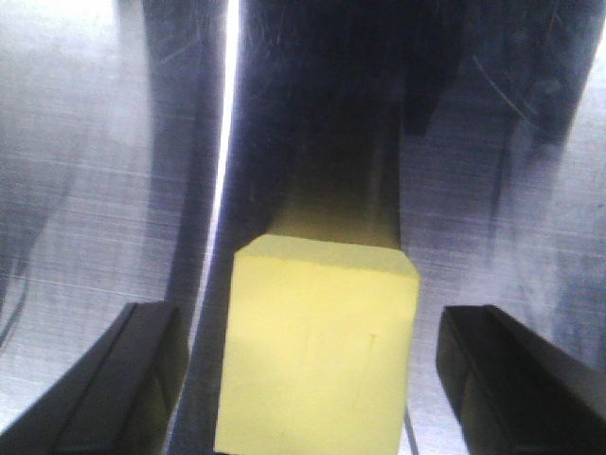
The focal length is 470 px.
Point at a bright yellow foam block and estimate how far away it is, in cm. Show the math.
Position in the image: (323, 310)
Opposite edges: (226, 342), (407, 360)
Apparent size = sqrt((407 - 226)**2 + (360 - 342)**2) = 182 px
Real size ~ 5.3 cm
Depth = focal length * real size / apparent size = 470 * 5.3 / 182 = 13.7 cm
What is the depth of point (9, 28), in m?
0.20
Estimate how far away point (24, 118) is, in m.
0.20
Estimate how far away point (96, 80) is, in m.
0.20
